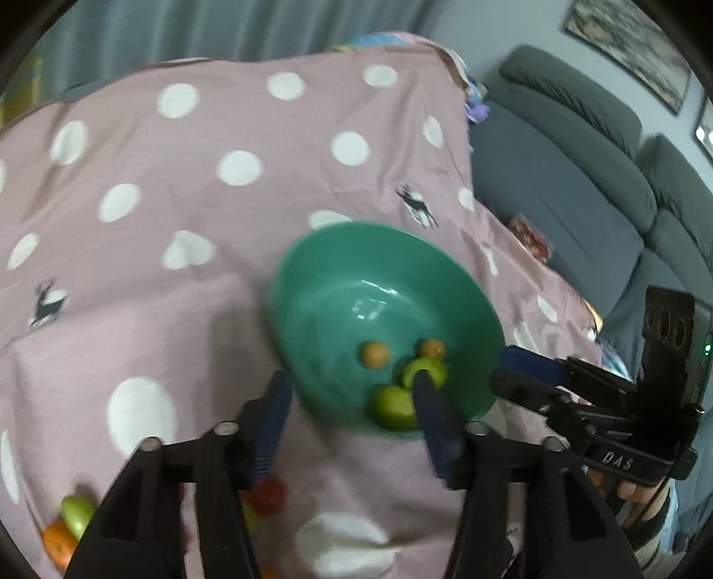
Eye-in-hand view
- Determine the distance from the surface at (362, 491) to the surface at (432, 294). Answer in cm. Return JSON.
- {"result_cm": 22.0}
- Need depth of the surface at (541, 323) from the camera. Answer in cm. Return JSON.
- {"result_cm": 44.2}
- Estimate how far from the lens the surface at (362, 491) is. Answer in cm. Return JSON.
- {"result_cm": 16.3}
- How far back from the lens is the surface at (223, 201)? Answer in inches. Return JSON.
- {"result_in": 13.6}
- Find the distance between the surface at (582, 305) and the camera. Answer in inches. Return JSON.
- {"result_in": 19.4}
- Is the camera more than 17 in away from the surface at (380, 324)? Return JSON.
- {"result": false}
